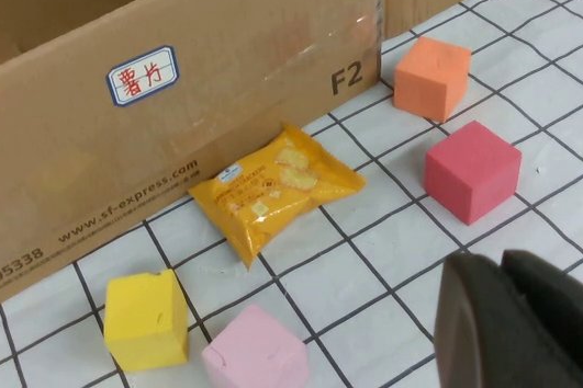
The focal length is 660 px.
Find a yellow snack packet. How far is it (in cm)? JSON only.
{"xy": [289, 179], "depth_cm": 38.0}
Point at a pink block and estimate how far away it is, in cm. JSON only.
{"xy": [254, 354], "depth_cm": 30.2}
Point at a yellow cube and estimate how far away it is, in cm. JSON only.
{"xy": [147, 306], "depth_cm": 32.9}
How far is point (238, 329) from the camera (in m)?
0.31
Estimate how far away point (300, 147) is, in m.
0.41
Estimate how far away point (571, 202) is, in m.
0.37
